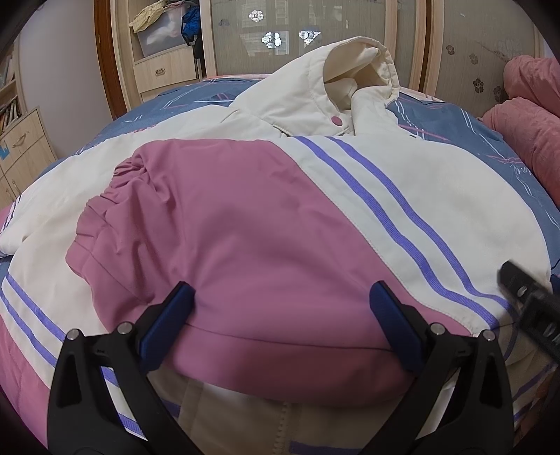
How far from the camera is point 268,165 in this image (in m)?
0.144

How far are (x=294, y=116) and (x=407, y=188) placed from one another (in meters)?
0.158

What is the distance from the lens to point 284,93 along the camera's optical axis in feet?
0.747

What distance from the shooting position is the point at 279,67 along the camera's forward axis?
0.758 m

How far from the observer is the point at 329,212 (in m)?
0.129

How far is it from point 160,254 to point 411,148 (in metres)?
0.205

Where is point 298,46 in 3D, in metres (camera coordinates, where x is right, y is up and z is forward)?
(0.076, 0.740, 0.672)

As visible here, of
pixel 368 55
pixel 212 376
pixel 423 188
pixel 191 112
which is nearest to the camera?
pixel 212 376

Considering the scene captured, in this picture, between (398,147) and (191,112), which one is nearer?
(398,147)

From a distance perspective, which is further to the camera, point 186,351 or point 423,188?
point 423,188

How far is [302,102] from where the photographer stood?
23.1 centimetres

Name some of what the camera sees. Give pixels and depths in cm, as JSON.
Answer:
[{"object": "jacket", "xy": [245, 217], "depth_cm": 11.8}, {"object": "hood", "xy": [354, 70], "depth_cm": 32.1}]

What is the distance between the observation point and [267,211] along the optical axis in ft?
0.398

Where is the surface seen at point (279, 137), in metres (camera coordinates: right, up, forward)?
(-0.001, 0.094, 0.222)

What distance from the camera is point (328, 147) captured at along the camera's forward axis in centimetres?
15.8

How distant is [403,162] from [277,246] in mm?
120

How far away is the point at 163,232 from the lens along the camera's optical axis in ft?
0.383

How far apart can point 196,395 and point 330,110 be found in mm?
296
